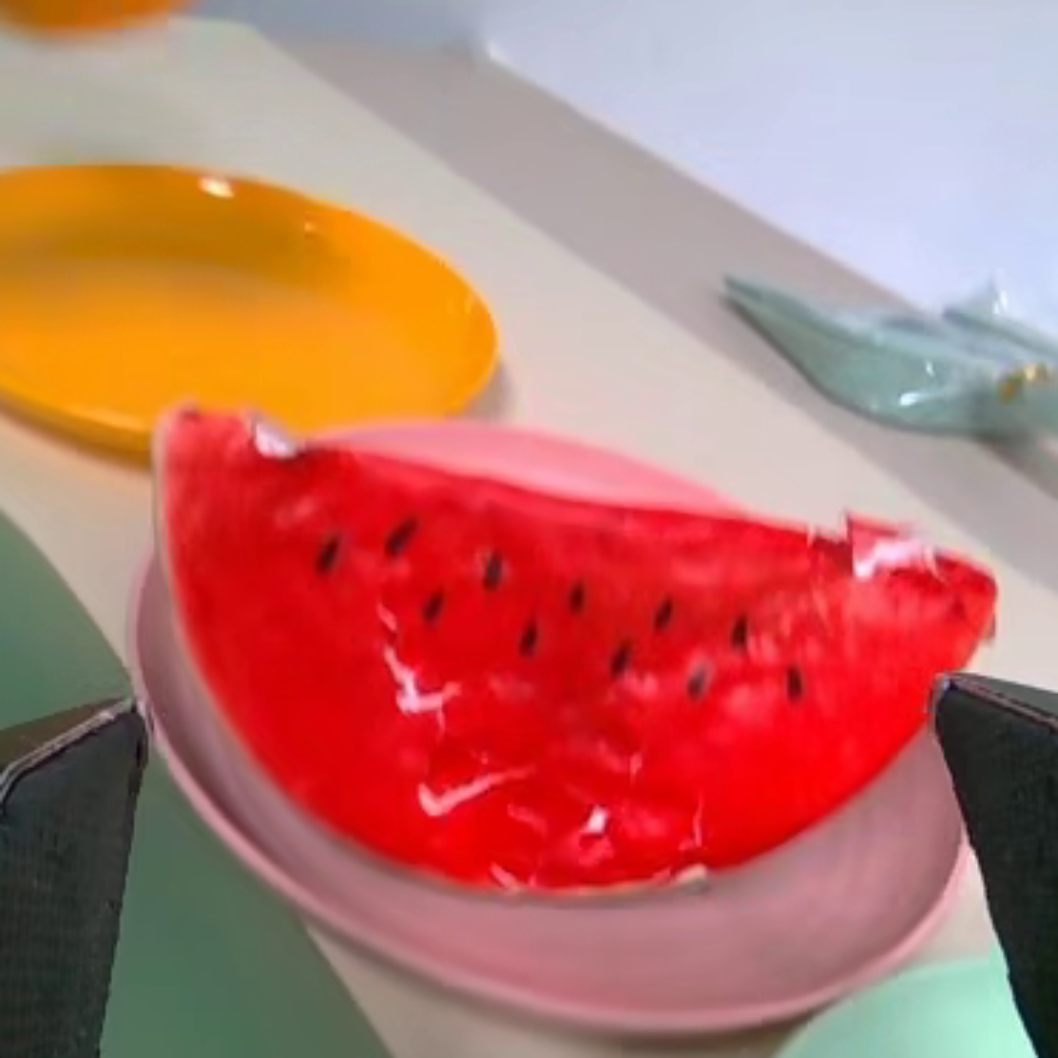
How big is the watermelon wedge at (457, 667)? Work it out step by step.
True span ≈ 14.7 cm
Endpoints: (180, 621), (903, 743)
Apparent span = √((903 - 180)² + (743 - 621)²) = 733 px
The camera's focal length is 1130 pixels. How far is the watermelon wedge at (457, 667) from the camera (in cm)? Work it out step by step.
Depth = focal length · true span / apparent span = 1130 · 14.7 / 733 = 22.7 cm
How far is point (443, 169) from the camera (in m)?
0.605
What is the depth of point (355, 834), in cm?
22.1
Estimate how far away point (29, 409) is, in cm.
31.6
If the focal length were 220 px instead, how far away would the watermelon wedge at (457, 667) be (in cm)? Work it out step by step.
Depth = focal length · true span / apparent span = 220 · 14.7 / 733 = 4.4 cm
